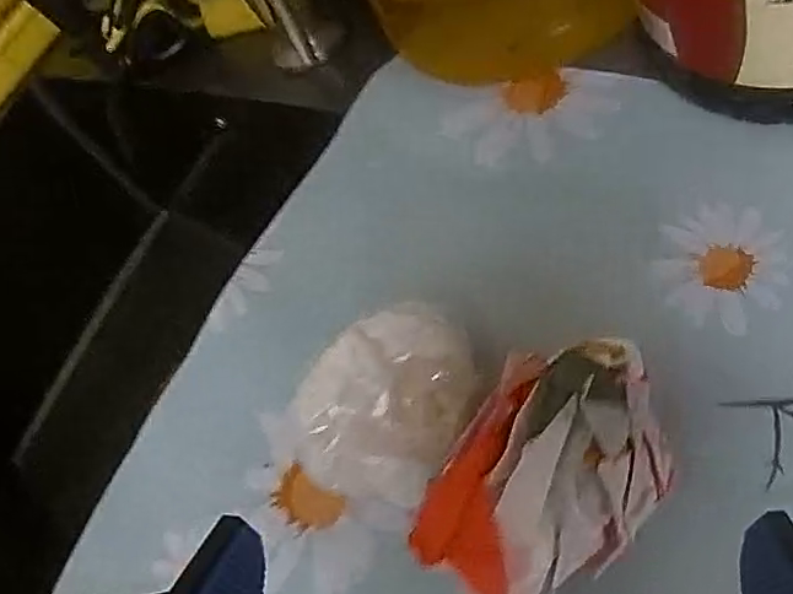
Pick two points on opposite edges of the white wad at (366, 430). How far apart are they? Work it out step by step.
Real span ≈ 5.3 cm
Endpoints: (325, 493), (443, 314)
Apparent span = √((443 - 325)² + (493 - 314)²) = 214 px
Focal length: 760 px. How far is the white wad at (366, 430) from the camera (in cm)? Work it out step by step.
Depth = focal length × real span / apparent span = 760 × 5.3 / 214 = 18.8 cm
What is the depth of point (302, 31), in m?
0.311
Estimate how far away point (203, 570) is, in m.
0.096
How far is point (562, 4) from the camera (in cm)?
24.2
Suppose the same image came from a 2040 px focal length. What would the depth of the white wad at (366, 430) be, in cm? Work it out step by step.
Depth = focal length × real span / apparent span = 2040 × 5.3 / 214 = 50.5 cm
